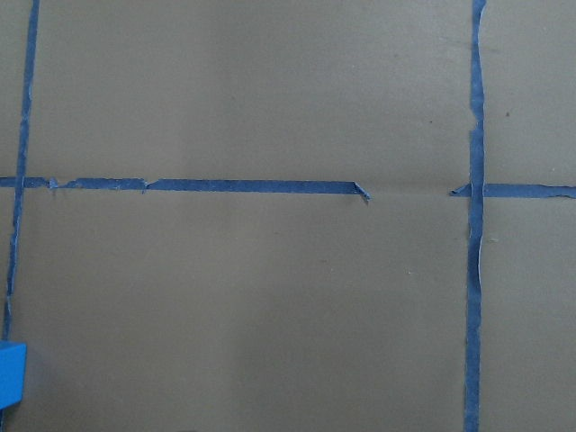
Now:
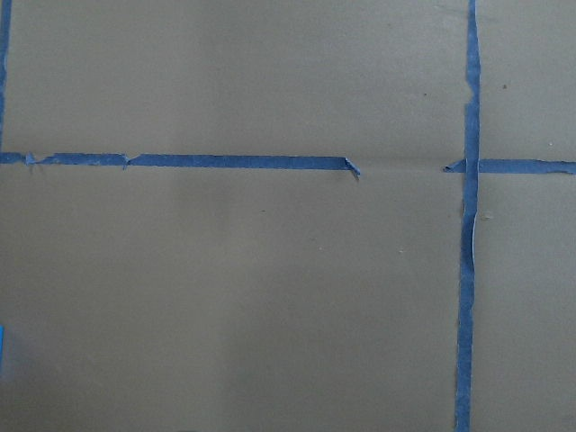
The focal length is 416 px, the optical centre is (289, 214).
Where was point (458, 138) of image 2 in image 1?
[463, 163]
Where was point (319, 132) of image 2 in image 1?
[329, 158]
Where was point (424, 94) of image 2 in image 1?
[430, 122]
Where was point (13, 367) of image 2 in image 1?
[35, 384]
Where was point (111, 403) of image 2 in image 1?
[130, 419]
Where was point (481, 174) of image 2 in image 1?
[486, 198]
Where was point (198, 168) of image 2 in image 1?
[214, 192]
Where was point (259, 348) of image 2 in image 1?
[273, 366]
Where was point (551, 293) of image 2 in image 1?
[555, 314]
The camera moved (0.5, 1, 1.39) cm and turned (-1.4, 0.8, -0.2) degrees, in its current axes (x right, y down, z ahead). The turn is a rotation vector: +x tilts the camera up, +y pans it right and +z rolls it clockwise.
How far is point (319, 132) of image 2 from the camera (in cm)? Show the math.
In image 1: (329, 158)
Lens distortion: small
With the camera's turn undone = (329, 158) rotated by (1.4, -0.8, 0.2) degrees = (323, 148)
Shift in y = 148 - 132 = 16 px
Pixels from centre = 148 - 214 = -66 px
Depth = (focal length * move down - pixels from centre * move ahead) / shift = (416 * 1 - (-66) * 1.39) / 16 = (416 - (-91.74)) / 16 = 507.74 / 16 = 31.7 cm
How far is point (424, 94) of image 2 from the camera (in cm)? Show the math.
In image 1: (430, 122)
Lens distortion: small
With the camera's turn undone = (430, 122) rotated by (1.4, -0.8, 0.2) degrees = (425, 112)
Shift in y = 112 - 94 = 18 px
Pixels from centre = 112 - 214 = -102 px
Depth = (focal length * move down - pixels from centre * move ahead) / shift = (416 * 1 - (-102) * 1.39) / 18 = (416 - (-141.78)) / 18 = 557.78 / 18 = 31.0 cm
